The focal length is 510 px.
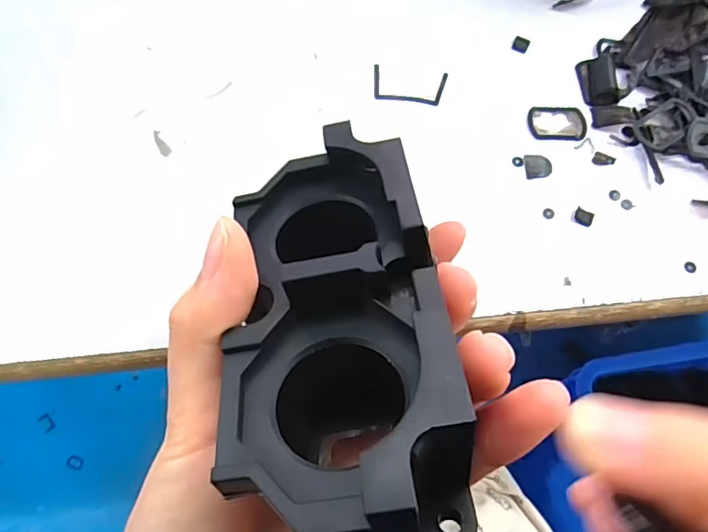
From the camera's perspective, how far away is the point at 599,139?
0.218 metres

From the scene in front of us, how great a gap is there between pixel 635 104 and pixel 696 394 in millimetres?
662

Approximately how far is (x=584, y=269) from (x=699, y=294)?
4.5 centimetres

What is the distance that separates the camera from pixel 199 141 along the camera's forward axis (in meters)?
0.210

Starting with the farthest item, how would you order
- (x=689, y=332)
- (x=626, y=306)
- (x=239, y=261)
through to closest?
(x=689, y=332), (x=626, y=306), (x=239, y=261)

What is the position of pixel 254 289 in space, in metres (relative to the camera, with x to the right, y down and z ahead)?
(-0.023, 0.005, 0.116)

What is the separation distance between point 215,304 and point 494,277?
12.1 centimetres

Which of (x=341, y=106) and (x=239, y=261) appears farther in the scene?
(x=341, y=106)

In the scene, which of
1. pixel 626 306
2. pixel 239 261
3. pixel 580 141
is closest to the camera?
pixel 239 261

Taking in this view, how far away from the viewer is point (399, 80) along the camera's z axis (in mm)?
223

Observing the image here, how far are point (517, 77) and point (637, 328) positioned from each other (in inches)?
33.63

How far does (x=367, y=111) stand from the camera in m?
0.218

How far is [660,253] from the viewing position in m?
0.204

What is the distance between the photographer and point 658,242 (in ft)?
0.673

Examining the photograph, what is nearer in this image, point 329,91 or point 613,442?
point 613,442

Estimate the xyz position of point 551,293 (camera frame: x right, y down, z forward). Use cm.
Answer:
(7.5, 1.0, 19.5)

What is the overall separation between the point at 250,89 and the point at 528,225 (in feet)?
0.424

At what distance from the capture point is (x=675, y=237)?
0.676 ft

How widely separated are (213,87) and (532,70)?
0.140 metres

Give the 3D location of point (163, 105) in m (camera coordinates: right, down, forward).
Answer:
(-0.080, -0.067, 0.215)

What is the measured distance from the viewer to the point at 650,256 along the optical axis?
0.203m

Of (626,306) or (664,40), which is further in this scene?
(664,40)

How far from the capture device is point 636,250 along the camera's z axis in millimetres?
204
